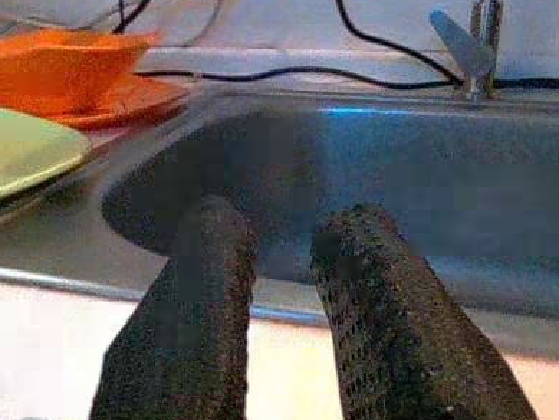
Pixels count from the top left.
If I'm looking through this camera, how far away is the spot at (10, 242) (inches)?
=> Approximately 9.8 inches
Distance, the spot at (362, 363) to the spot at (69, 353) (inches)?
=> Approximately 5.1 inches
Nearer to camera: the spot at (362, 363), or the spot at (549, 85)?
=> The spot at (362, 363)
